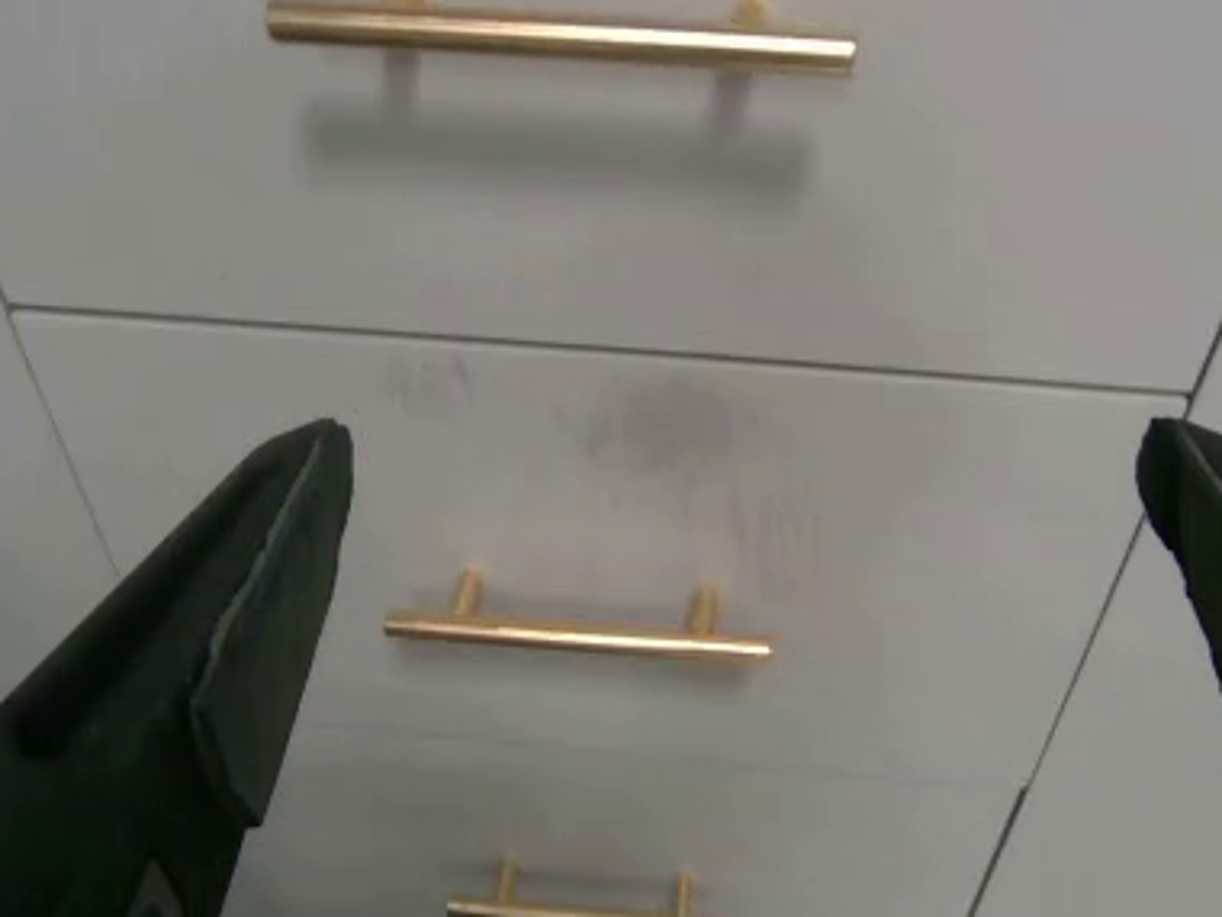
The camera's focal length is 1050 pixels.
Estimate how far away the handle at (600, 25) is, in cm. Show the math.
True size ≈ 14.2 cm
Opposite edges: (268, 4), (852, 41)
Apparent size = √((852 − 268)² + (41 − 4)²) = 585 px
Distance from the camera = focal length × true size / apparent size = 1050 × 14.2 / 585 = 25.5 cm
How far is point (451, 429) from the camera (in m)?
0.372
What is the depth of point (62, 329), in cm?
35.1
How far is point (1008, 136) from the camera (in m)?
0.291
